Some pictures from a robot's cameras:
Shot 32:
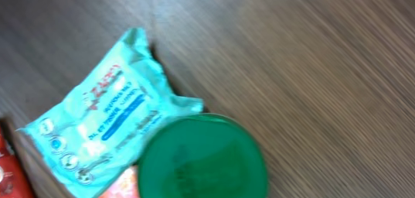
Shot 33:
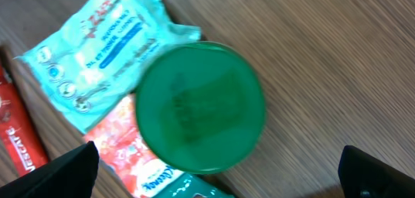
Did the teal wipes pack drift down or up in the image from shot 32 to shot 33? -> Up
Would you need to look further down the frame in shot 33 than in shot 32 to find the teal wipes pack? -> No
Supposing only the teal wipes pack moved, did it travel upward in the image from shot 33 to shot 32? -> No
